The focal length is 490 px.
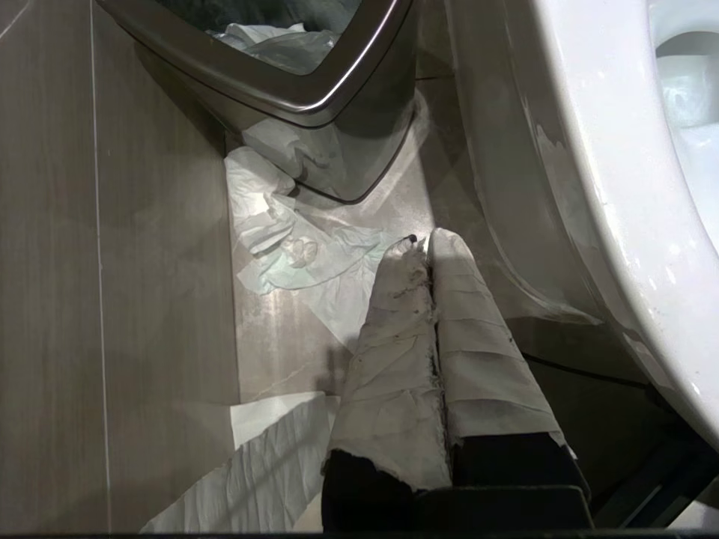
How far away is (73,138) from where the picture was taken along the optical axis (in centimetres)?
38.0

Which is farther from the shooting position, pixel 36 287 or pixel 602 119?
pixel 36 287

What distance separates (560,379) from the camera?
23.41 inches

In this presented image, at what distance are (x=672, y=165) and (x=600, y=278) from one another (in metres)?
0.058

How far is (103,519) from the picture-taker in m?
0.377

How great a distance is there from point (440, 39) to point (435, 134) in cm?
14.5

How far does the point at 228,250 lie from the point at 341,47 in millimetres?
373

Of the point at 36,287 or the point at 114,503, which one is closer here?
the point at 36,287

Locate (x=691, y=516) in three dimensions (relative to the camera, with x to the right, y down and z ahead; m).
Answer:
(0.253, 0.189, 0.358)

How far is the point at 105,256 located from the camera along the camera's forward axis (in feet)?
1.340

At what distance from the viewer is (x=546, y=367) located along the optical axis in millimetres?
617

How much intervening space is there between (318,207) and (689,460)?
50.2cm

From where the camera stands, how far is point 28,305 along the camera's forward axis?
0.323m

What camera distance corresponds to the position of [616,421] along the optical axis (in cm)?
53.0

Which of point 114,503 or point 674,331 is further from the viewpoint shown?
point 114,503

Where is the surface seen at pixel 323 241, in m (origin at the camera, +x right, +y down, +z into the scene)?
(-0.046, -0.037, 0.648)

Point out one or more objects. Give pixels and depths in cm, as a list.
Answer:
- bin (316, 90): 35.9 cm
- bowl (610, 225): 20.9 cm

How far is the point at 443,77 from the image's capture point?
697 mm
